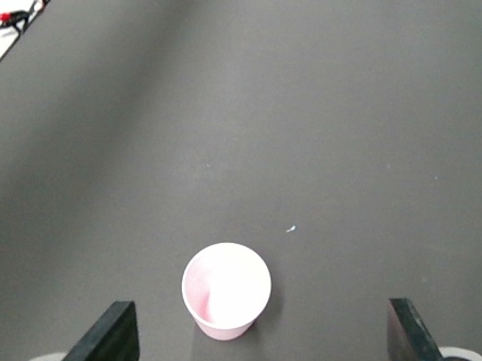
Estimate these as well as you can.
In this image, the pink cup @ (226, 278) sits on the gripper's left.
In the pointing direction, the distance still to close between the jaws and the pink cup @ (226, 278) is 27 centimetres.
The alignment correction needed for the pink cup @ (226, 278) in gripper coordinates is 6 centimetres to the left and 8 centimetres down.
